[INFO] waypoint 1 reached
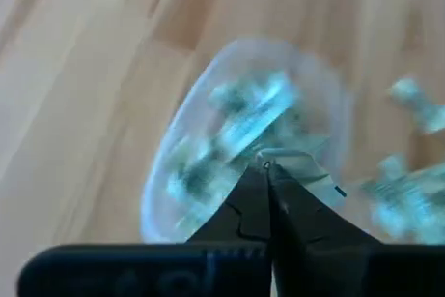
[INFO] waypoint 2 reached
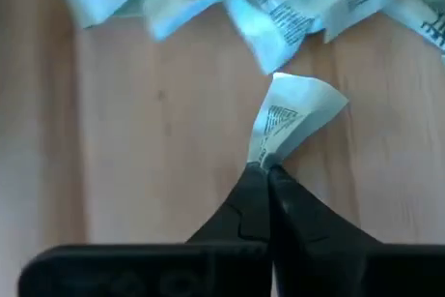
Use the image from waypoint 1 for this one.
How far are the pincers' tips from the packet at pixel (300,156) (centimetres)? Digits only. 10.6
